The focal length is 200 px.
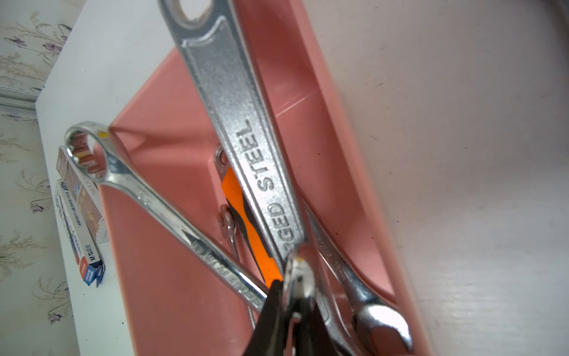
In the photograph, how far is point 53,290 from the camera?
0.432 meters

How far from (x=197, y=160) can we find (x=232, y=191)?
0.145 feet

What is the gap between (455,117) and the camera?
0.110 meters

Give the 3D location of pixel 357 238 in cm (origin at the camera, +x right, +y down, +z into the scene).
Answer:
(5.0, 3.9, 13.6)

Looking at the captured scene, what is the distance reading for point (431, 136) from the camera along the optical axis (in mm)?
116

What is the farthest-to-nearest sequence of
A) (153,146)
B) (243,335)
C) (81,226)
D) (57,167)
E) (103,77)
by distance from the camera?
(57,167) → (81,226) → (103,77) → (243,335) → (153,146)

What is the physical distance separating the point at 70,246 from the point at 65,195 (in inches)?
4.08

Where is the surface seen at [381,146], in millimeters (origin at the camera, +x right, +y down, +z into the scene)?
(62, -18, 128)

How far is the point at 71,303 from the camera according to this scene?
0.387 meters

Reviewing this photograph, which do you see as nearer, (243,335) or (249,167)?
(249,167)

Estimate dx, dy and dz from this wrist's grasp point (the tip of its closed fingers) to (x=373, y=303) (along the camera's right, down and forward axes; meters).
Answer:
(0.057, 0.025, 0.033)

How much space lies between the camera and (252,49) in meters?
0.073

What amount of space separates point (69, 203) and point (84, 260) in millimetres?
111

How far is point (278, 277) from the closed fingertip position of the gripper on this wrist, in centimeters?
6.3

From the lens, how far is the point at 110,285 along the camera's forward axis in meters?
0.310

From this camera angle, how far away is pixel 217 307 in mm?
165

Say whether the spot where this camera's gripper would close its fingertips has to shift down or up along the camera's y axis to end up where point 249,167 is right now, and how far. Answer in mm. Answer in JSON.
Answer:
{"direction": "up", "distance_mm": 54}

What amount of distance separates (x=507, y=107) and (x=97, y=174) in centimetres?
22.4

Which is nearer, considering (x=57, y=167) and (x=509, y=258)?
(x=509, y=258)

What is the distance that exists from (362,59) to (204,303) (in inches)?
7.94

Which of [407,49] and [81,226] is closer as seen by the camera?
[407,49]

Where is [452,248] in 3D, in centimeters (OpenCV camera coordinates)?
(9.6, 3.8, 11.4)

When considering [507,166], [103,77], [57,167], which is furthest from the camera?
[57,167]

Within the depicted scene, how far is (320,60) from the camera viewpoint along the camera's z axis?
6.8 cm

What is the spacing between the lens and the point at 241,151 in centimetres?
7.9

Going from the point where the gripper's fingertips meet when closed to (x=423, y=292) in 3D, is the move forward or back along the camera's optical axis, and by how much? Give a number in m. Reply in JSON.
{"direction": "forward", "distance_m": 0.027}
